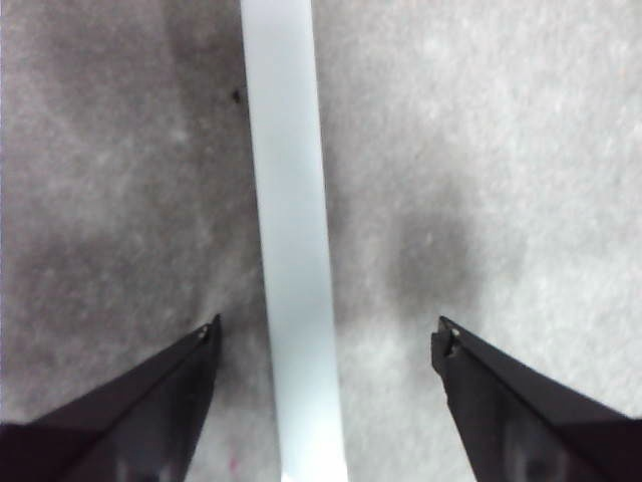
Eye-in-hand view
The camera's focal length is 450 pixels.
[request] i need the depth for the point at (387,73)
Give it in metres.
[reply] The distance between the lens and the point at (387,73) is 0.154 m.
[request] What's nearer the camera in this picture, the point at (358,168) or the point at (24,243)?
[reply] Measured from the camera, the closer of the point at (358,168) and the point at (24,243) is the point at (24,243).
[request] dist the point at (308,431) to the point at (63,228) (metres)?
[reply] The segment joining the point at (308,431) and the point at (63,228) has a length of 0.088 m.
